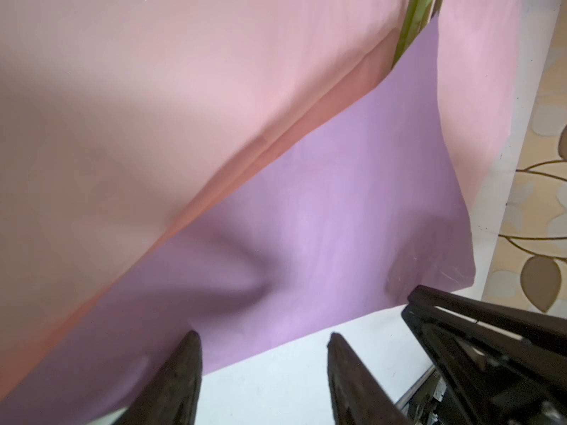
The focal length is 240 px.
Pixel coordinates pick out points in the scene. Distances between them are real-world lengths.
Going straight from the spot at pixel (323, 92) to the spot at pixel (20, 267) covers 12.2 centimetres.
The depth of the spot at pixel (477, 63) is 24.3 centimetres.
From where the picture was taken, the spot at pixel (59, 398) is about 6.9 centimetres away.
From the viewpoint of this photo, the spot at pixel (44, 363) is 6.6 centimetres away.
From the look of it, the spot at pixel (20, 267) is 5.9 centimetres from the camera.
